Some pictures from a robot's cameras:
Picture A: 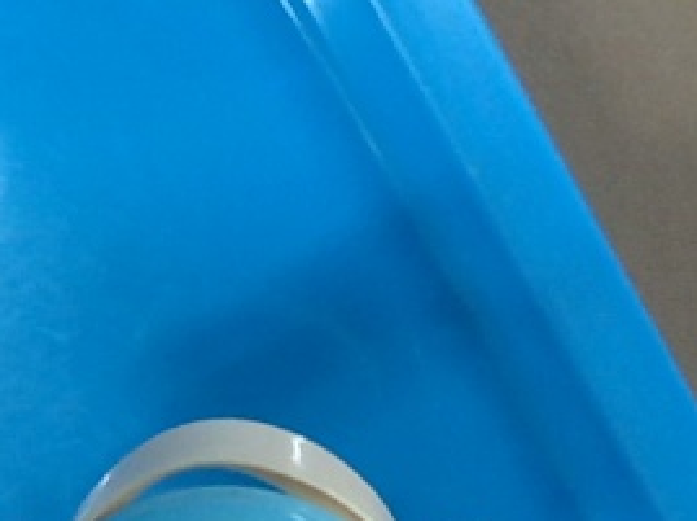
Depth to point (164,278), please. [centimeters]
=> 18.5 centimetres
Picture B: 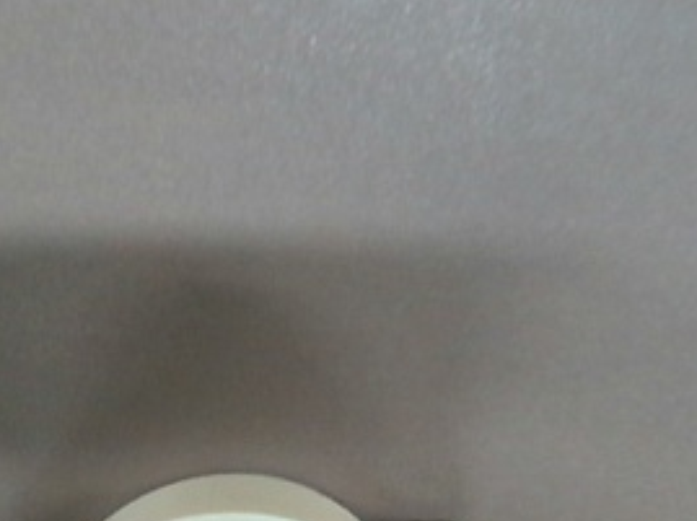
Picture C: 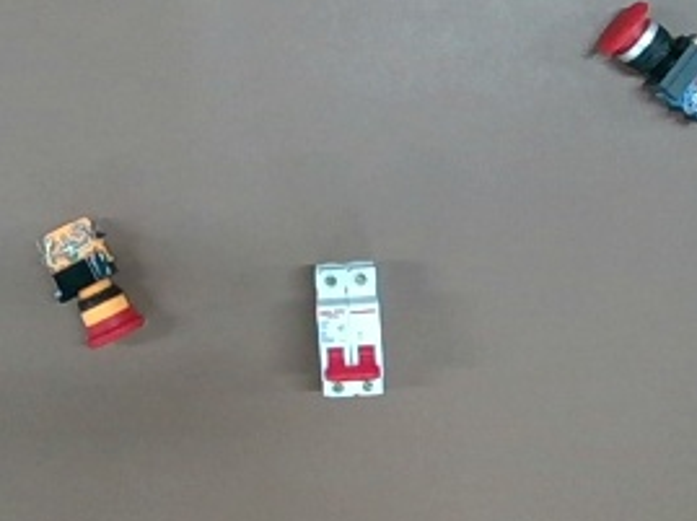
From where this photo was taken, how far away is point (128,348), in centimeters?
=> 63.8 centimetres
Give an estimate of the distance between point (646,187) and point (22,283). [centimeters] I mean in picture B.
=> 9.4 centimetres
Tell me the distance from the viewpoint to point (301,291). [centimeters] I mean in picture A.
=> 18.6 centimetres
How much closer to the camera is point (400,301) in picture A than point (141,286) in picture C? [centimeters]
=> 44.4 centimetres
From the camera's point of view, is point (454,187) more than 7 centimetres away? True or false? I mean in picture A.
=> true
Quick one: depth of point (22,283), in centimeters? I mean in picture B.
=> 14.7 centimetres
